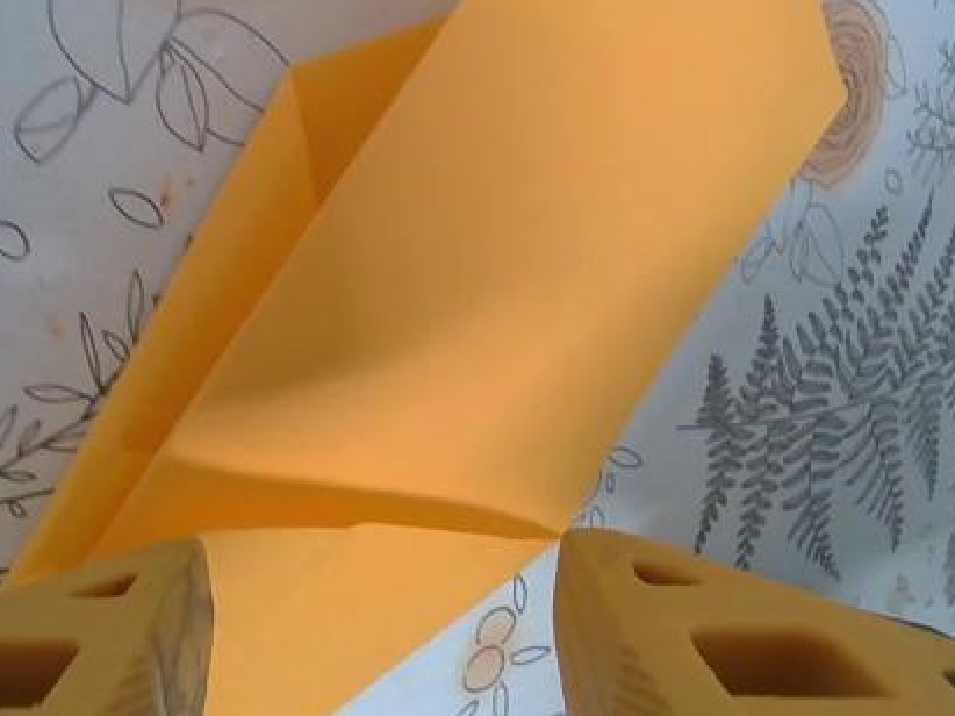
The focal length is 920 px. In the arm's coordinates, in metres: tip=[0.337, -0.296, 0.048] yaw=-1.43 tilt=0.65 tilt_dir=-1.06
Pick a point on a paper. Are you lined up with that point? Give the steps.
Paper: at (424, 366)
Going straight down, the gripper lands at: (237, 462)
Offset right in the image ≈ 0.028 m
Offset up in the image ≈ 0.008 m
Image right, in the arm's axes = (cos(yaw), sin(yaw)) = (cos(-1.43), sin(-1.43)) = (0.140, -0.990)
Image up, in the arm's axes = (-sin(yaw), cos(yaw)) = (0.990, 0.140)
Move = offset right × image right + offset up × image up = 0.028 × (0.140, -0.990) + 0.008 × (0.990, 0.140) = (0.012, -0.027) m
Target = tip + move = (0.337, -0.296) + (0.012, -0.027) = (0.349, -0.323) m
Length of the move = √(0.012² + (-0.027)²) = 0.030 m
Lined up (within 0.02 m)? 0.030 ≥ 0.02, so no
